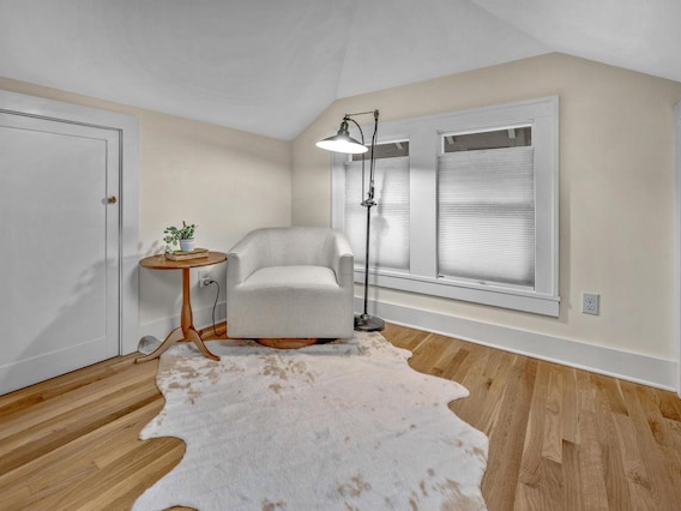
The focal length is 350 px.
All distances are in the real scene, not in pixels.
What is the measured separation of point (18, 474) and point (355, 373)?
1.56m

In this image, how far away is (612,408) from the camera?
6.04 ft

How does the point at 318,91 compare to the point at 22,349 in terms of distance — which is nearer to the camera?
the point at 22,349

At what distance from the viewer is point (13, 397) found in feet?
5.94

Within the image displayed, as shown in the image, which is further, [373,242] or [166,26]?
[373,242]

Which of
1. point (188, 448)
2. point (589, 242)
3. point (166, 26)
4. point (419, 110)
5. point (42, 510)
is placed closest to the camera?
point (42, 510)

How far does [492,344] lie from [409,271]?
843 mm

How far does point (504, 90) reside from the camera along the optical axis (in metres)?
2.51

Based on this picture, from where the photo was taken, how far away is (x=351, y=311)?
95.7 inches

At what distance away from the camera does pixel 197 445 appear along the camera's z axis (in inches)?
56.0

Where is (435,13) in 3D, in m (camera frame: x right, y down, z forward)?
(0.60, -1.54, 2.25)

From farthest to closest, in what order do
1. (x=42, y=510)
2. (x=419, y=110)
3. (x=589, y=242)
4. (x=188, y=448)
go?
1. (x=419, y=110)
2. (x=589, y=242)
3. (x=188, y=448)
4. (x=42, y=510)

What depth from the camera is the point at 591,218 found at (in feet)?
7.39

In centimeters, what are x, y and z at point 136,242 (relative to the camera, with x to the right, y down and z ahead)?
(-144, -9, 239)

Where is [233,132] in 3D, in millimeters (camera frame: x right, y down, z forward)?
(-958, -1094, 3059)

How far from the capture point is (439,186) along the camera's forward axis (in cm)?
283

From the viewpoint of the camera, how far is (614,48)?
189cm

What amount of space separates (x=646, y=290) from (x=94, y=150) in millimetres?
3467

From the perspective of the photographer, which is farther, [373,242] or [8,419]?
[373,242]

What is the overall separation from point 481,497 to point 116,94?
9.35ft

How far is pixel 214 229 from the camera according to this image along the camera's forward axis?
2.95 metres

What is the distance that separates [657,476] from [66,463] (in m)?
2.26

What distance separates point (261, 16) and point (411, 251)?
1986 mm
